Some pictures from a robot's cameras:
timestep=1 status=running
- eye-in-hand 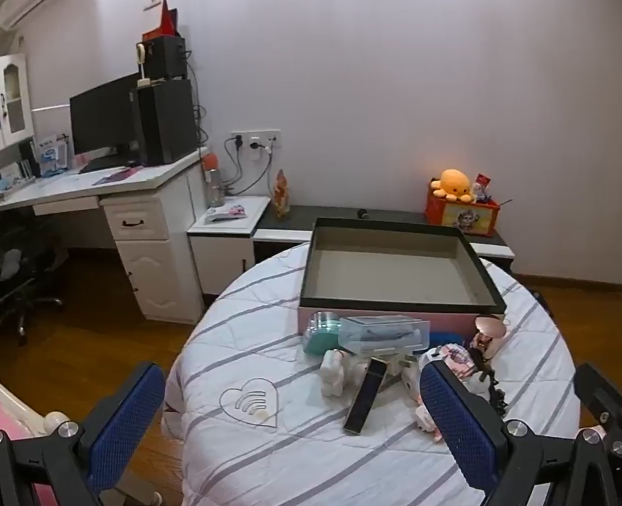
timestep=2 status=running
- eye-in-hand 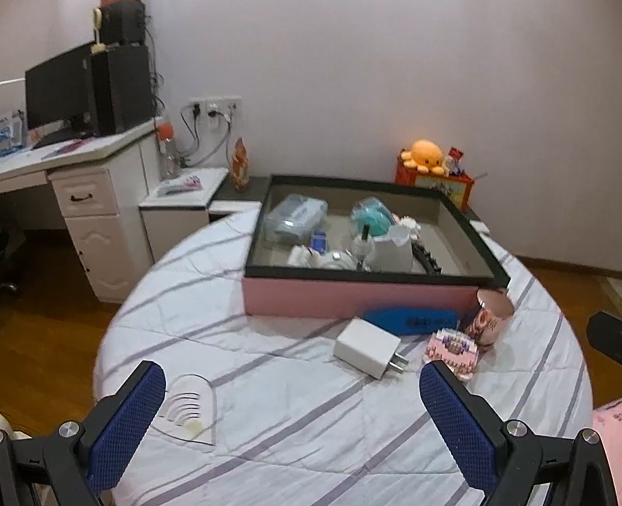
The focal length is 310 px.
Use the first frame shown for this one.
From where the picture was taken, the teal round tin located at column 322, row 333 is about 337 millimeters away.
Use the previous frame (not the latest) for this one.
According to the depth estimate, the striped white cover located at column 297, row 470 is 233 millimeters from the camera.
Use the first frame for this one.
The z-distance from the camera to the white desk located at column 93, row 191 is 1031 millimeters.
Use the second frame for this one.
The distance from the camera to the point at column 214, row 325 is 281 millimeters.
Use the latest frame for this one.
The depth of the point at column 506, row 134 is 1286 millimeters.
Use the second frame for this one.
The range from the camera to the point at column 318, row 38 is 1090 millimeters.
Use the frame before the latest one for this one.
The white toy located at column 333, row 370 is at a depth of 297 millimeters.
